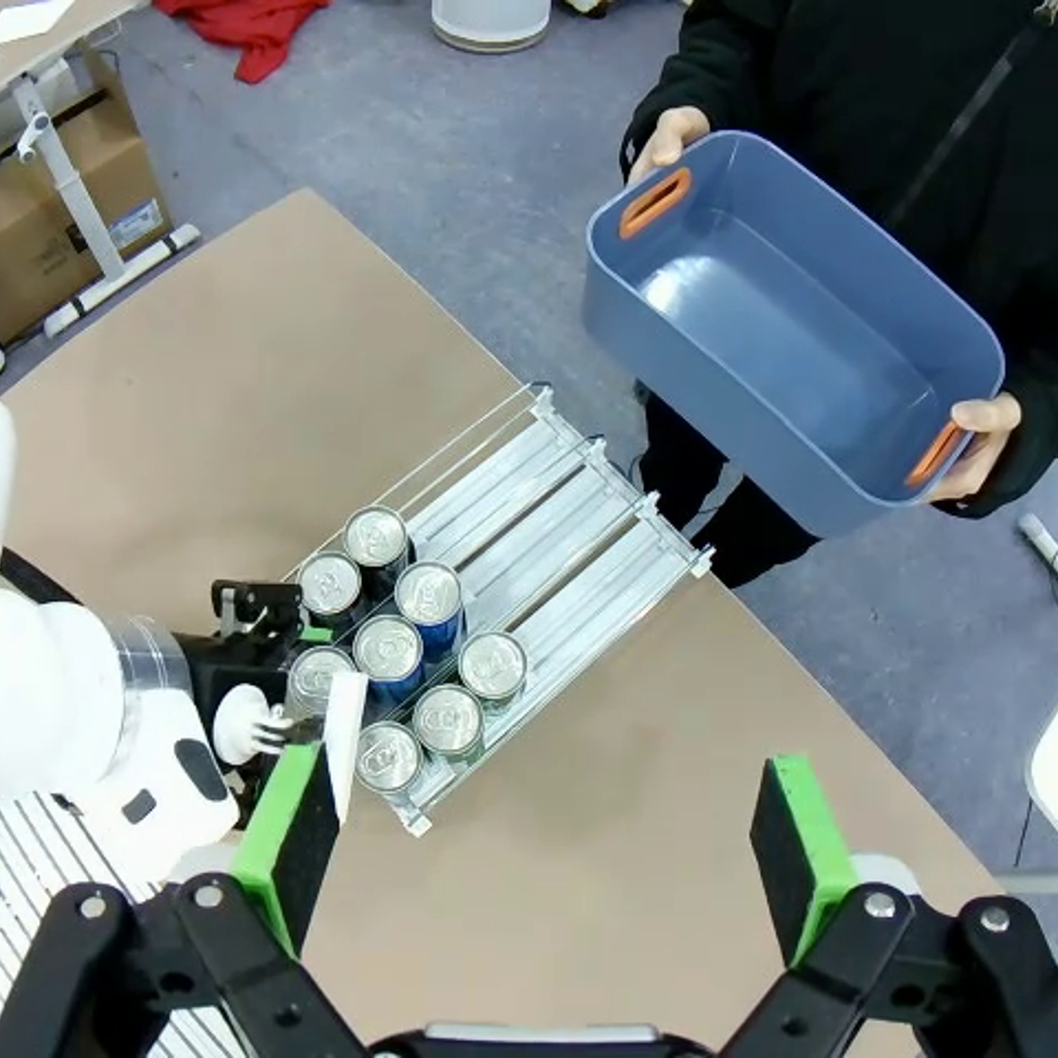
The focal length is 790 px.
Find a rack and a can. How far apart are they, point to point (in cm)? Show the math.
Rack: pixel (560, 552), depth ≈ 75.9 cm
Can: pixel (448, 717), depth ≈ 56.4 cm
Offset in the image plane ≈ 14.9 cm
Depth offset = 75.9 - 56.4 = 19.5 cm
Straight-line distance = √(offset in the image plane² + depth offset²) = √(14.9² + 19.5²) = 24.5 cm
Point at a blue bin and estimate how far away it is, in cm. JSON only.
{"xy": [781, 320], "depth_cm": 59.8}
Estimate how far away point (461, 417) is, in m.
0.807
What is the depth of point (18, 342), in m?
1.783
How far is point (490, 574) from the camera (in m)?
0.747
